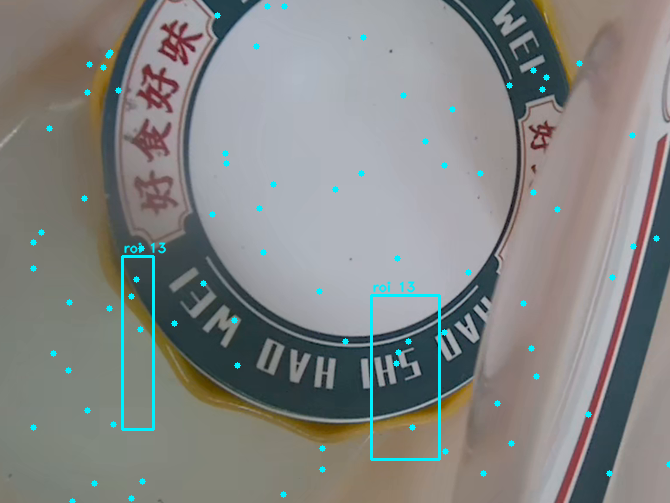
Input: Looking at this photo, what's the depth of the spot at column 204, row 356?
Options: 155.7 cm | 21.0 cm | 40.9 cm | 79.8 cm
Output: 21.0 cm
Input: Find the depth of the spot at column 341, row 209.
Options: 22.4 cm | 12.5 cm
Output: 22.4 cm
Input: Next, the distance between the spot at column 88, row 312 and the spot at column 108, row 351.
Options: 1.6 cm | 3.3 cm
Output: 1.6 cm
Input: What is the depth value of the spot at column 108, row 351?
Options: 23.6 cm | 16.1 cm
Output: 23.6 cm
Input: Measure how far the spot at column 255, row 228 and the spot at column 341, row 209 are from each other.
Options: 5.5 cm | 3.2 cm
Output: 3.2 cm
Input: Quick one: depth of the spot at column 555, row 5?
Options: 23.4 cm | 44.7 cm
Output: 23.4 cm
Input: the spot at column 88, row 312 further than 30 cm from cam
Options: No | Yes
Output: No
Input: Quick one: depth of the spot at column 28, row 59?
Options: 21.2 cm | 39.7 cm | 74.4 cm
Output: 21.2 cm
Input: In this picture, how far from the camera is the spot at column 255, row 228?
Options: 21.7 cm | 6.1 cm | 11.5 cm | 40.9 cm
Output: 21.7 cm
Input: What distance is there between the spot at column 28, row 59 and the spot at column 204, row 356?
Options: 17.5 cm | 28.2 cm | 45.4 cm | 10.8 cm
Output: 10.8 cm
